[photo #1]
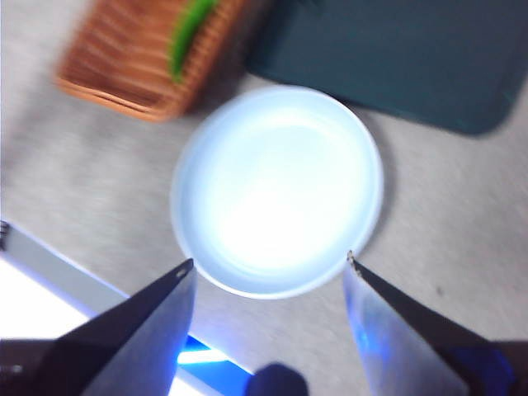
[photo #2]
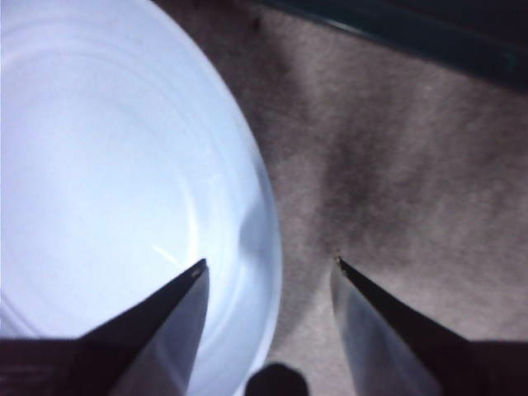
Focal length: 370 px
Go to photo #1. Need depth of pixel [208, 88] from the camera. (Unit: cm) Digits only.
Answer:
42.6
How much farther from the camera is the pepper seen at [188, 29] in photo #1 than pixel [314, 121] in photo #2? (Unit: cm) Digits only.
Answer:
27.5
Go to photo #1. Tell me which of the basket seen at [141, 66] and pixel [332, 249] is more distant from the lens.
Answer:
basket seen at [141, 66]
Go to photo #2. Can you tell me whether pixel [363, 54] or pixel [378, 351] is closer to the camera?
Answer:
pixel [378, 351]
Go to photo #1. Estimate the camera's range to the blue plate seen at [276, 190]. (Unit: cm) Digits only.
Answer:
36.3
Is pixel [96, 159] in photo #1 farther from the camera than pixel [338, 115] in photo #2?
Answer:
Yes.
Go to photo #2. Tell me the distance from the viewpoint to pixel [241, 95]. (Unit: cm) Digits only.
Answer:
13.5
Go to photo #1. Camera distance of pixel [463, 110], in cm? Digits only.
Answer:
31.8
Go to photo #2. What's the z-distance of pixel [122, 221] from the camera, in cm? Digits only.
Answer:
16.2
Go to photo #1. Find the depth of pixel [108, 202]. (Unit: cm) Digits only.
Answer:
43.3
